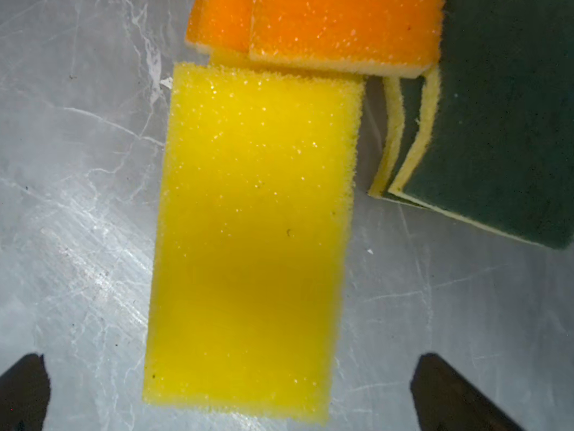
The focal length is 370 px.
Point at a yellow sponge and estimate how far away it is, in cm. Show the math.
Pixel: (260, 147)
Opposite edges: (158, 226), (346, 247)
Size in pixels = sqrt((346 - 158)^2 + (247 - 226)^2) = 189 px
Physical size ≈ 6.7 cm
Depth = focal length * physical size / size in pixels = 370 * 6.7 / 189 = 13.1 cm
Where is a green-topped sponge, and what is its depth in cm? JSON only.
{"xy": [498, 163], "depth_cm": 14.3}
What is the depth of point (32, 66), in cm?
19.7
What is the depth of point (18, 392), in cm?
8.2
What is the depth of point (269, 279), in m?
0.129
